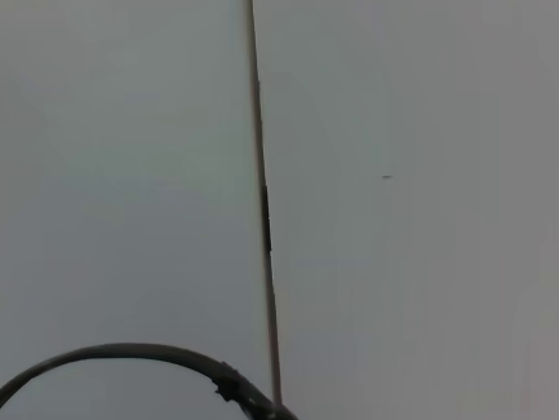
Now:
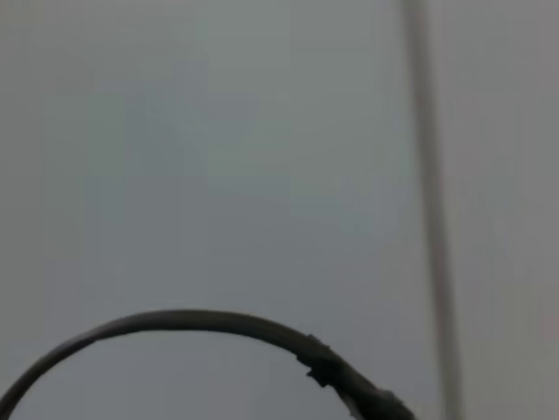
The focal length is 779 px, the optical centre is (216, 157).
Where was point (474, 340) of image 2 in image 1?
[300, 267]
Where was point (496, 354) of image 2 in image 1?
[316, 277]
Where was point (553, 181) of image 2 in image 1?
[356, 142]
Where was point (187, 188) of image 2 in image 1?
[62, 158]
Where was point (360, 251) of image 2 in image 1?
[212, 204]
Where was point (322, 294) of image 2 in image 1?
[180, 241]
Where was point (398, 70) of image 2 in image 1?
[241, 58]
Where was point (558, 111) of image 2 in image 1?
[358, 89]
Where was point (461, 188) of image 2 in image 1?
[290, 149]
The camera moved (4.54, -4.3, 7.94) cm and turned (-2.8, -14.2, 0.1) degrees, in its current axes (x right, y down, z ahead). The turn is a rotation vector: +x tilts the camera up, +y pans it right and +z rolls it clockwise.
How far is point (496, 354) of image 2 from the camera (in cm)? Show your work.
Match in image 1: (316, 277)
Lens distortion: small
With the camera's turn undone = (316, 277) rotated by (2.8, 14.2, -0.1) degrees = (522, 244)
Disparity in y = 244 − 354 = -110 px
Pixels from centre = 244 − 157 = 87 px
Depth = (focal length × move down − pixels from centre × move ahead) / disparity = (779 × (-4.3) − 87 × 7.94) / (-110) = (-3349.7 − 690.78) / (-110) = -4040.48 / (-110) = 36.7 cm
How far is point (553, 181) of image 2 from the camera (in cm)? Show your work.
Match in image 1: (356, 142)
Lens distortion: small
With the camera's turn undone = (356, 142) rotated by (2.8, 14.2, -0.1) degrees = (570, 100)
Disparity in y = 100 − 181 = -81 px
Pixels from centre = 100 − 157 = -57 px
Depth = (focal length × move down − pixels from centre × move ahead) / disparity = (779 × (-4.3) − (-57) × 7.94) / (-81) = (-3349.7 − (-452.58)) / (-81) = -2897.12 / (-81) = 35.8 cm
